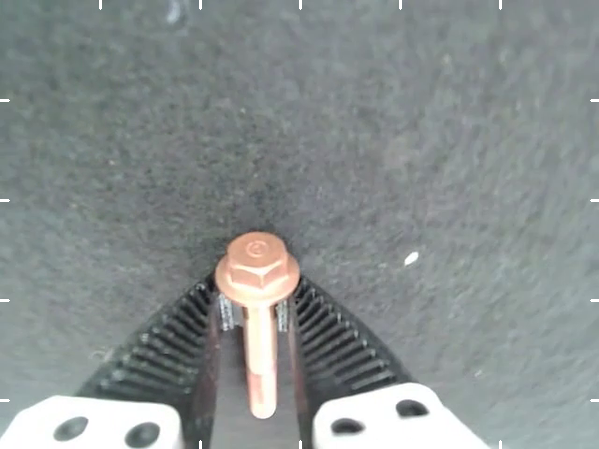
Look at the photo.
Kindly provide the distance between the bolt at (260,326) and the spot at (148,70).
Approx. 71 millimeters
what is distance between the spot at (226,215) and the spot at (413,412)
Approx. 70 millimeters
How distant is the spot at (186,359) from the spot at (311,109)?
Approx. 63 millimeters
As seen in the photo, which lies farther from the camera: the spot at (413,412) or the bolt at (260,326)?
The bolt at (260,326)
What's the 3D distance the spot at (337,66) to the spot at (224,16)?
Approx. 27 millimeters
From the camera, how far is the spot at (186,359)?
Approx. 92 millimeters
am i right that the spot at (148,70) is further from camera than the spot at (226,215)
No
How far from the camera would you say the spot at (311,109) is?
Approx. 101 millimeters
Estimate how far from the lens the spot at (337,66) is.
Approx. 95 millimeters
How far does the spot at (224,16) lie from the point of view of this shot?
Approx. 91 millimeters
